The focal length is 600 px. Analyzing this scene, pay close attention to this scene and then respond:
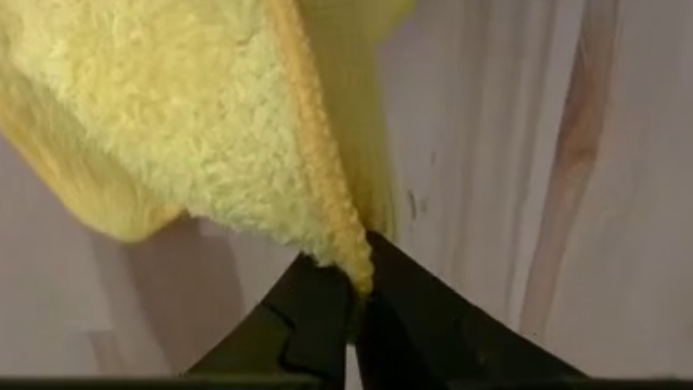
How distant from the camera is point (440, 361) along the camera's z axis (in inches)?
2.51

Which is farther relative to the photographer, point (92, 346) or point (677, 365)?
point (677, 365)

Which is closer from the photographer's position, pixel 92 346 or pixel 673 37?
pixel 673 37

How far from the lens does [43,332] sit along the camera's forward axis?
253mm

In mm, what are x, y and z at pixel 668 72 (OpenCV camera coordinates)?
(112, -43, 212)

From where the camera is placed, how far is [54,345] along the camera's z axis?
259 millimetres

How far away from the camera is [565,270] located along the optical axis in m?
0.263

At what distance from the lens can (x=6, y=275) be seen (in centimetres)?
23.3

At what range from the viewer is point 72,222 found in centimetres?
22.1

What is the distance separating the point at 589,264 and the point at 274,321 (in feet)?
0.735

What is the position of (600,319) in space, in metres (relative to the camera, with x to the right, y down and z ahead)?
(0.116, 0.057, 0.285)

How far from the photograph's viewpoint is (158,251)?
234mm

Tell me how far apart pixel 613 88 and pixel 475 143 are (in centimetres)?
5.1

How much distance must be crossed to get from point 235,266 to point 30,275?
84mm

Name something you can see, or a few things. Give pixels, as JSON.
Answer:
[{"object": "yellow towel", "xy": [153, 24]}]

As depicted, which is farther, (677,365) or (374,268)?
(677,365)

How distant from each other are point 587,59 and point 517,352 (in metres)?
0.166

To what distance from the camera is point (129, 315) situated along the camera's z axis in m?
0.253
